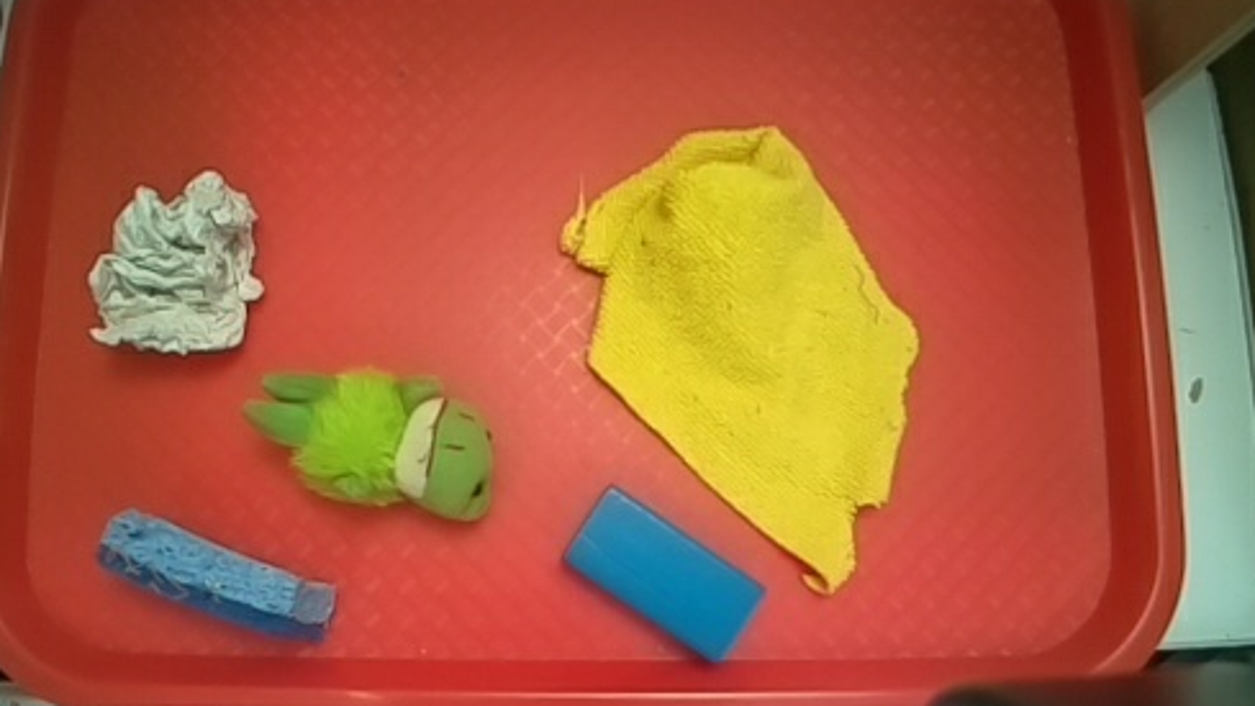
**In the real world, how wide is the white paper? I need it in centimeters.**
5.1 cm

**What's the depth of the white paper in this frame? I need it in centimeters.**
27.8 cm

